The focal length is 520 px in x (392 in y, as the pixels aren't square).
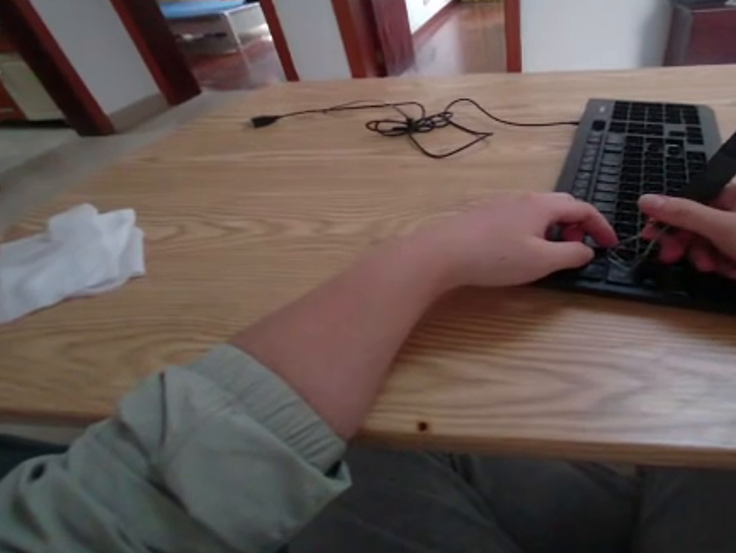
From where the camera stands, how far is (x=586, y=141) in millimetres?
474

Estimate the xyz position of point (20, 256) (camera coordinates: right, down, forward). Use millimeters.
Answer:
(-286, -28, 502)

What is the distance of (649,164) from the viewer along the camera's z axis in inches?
16.89

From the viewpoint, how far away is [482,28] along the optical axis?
16.950ft

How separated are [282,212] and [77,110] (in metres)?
2.843

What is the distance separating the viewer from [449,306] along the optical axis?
1.143 ft

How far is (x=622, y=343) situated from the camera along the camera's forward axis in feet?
0.976

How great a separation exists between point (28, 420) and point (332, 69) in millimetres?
2646

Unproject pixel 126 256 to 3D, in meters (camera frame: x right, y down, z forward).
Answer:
(-0.190, -0.026, 0.469)

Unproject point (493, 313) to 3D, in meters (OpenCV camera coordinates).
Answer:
(0.081, 0.030, 0.335)

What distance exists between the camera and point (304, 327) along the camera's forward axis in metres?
0.272

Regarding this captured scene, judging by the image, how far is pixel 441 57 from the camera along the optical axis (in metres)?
4.547

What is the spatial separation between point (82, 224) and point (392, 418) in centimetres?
37.9

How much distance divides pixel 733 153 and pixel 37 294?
1.656 ft

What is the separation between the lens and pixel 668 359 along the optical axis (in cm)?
28.3

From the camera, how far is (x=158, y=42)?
9.349ft
